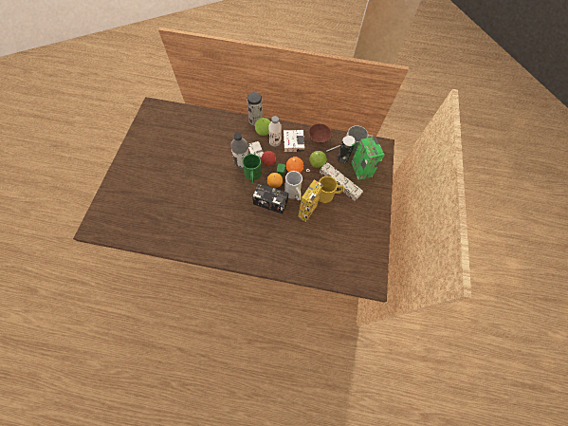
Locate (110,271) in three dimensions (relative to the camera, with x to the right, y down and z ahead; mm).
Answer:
(-1127, 379, 1948)

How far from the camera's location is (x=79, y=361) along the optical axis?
5.687 feet

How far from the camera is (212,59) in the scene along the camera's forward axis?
1.58 meters

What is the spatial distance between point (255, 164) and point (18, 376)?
1.82 metres

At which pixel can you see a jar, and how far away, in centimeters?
[254, 107], 129.7 centimeters

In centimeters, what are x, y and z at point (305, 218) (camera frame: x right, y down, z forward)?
(8.8, 2.1, 119.2)

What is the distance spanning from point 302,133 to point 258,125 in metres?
0.20

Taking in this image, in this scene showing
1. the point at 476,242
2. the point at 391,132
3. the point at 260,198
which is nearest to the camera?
the point at 260,198

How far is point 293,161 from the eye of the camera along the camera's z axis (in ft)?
4.11

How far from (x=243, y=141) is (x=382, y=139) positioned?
66.2 cm

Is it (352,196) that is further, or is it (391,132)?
(391,132)

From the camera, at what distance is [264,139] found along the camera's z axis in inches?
54.34

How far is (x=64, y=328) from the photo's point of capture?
1801 mm

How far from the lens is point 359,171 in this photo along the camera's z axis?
4.168 feet

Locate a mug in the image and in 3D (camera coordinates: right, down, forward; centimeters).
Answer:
(293, 189), at (3.8, -9.6, 118.5)

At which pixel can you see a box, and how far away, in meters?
(270, 198), 1.178 meters

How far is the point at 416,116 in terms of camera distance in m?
2.56

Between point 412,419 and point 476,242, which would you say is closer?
point 412,419

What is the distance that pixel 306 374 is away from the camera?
1.74 meters

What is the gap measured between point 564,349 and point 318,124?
2047 millimetres
